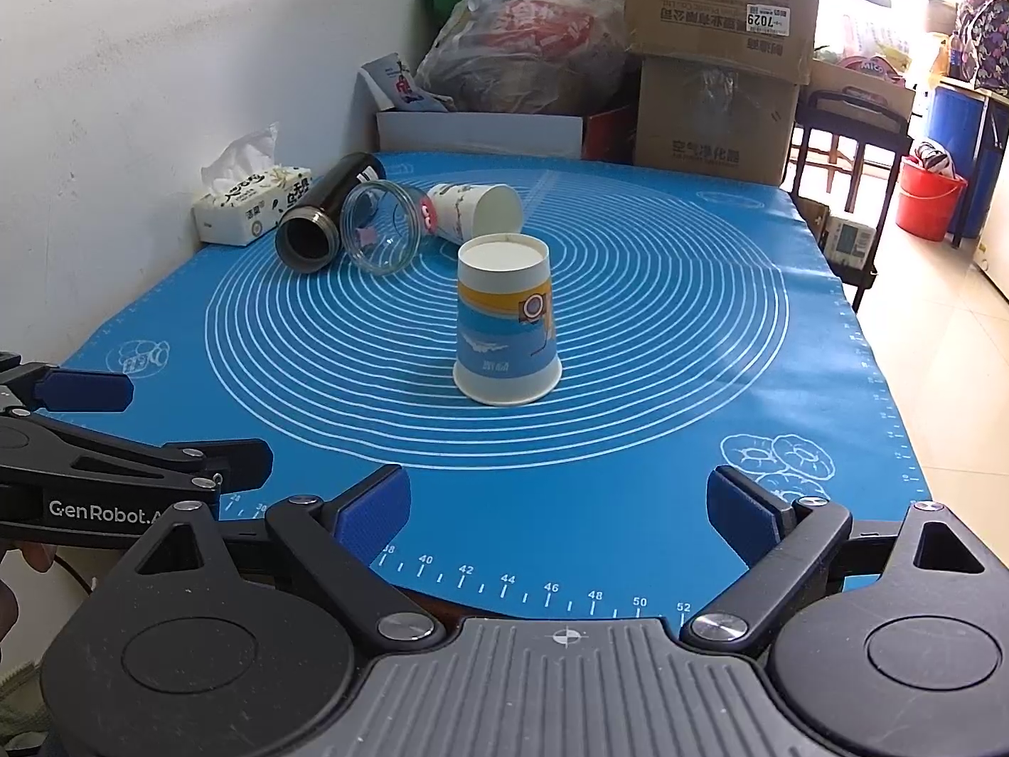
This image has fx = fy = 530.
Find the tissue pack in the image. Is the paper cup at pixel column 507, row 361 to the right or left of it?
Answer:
Right
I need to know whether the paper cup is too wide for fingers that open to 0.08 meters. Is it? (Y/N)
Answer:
N
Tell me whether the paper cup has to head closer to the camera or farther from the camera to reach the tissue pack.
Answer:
Farther
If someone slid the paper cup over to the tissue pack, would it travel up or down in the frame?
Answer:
Up
